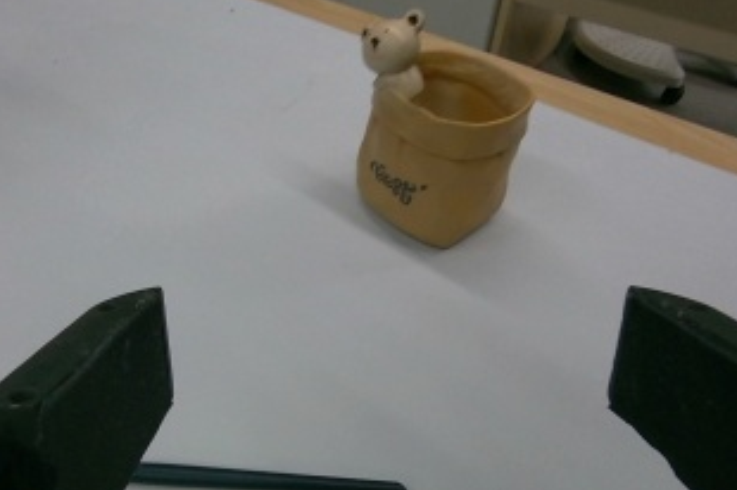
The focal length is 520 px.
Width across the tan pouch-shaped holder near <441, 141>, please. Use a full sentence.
Measured across, the tan pouch-shaped holder near <441, 141> comes to 2.9 in.
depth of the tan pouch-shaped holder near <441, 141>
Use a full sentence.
The camera's distance to the tan pouch-shaped holder near <441, 141> comes out to 9.2 in.
